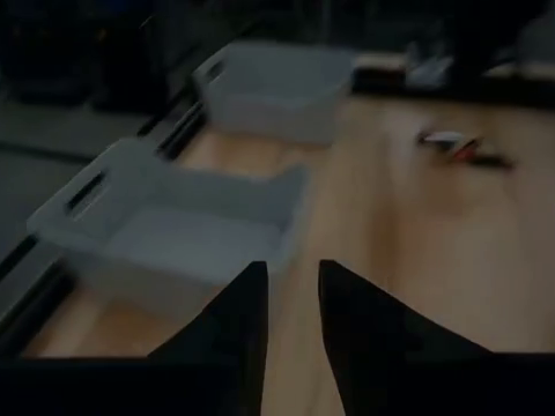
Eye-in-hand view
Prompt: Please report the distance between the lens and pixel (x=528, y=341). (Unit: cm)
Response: 28.2

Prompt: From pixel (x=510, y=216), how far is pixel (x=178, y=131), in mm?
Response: 398

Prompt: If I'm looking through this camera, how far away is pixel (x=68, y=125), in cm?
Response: 226.6

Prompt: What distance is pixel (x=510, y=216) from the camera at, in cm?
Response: 38.4

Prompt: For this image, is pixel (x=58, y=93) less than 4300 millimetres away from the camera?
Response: yes

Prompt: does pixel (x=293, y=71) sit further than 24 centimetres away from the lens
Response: yes

